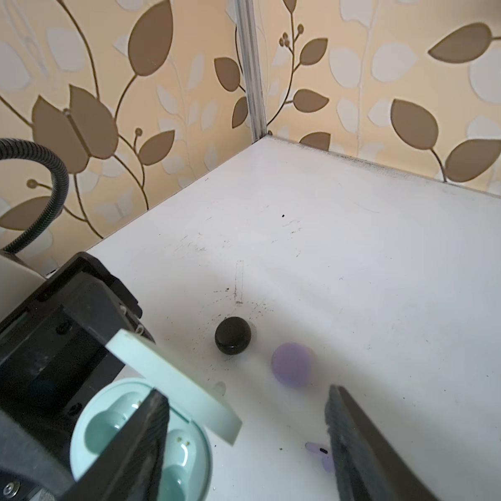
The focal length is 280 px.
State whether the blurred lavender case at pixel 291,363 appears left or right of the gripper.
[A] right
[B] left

[A]

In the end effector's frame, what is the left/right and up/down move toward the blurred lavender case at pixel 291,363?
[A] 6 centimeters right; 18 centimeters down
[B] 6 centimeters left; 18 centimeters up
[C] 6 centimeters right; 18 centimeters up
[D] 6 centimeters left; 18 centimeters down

[A]

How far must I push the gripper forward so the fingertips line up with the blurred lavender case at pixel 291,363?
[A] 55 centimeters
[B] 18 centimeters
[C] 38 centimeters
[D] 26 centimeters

[B]

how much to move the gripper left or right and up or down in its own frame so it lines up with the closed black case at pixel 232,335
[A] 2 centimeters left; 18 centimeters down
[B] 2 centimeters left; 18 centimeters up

[A]

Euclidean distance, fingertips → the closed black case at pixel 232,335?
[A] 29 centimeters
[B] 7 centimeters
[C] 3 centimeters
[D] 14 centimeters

[A]

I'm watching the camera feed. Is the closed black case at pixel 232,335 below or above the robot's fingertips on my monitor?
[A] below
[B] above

[B]

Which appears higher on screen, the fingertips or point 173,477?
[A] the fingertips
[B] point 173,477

[A]

